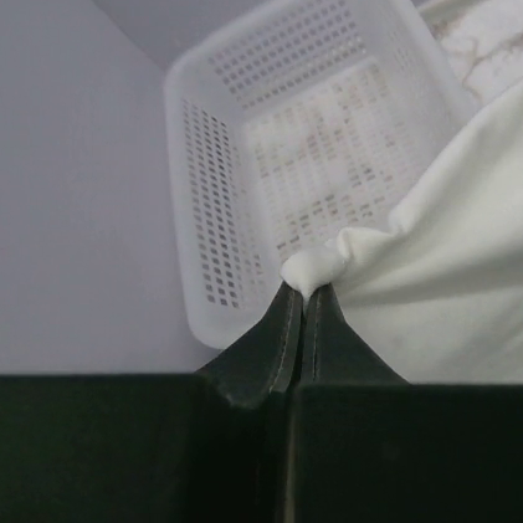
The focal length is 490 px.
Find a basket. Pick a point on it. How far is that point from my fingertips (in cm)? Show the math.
Where the fingertips would meet: pixel (310, 292), depth ≈ 14.9 cm
Basket: pixel (312, 109), depth ≈ 56.9 cm
Forward = object depth - fingertip depth = 56.9 - 14.9 = 42.0 cm
Right of the fingertips ≈ -1.6 cm
Down from the fingertips ≈ -16.0 cm
Distance = √(forward² + right² + down²) = √(42.0² + (-1.6)² + (-16.0)²) = 45.0 cm
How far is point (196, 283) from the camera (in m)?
0.40
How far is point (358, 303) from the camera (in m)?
0.16
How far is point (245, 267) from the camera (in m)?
0.47
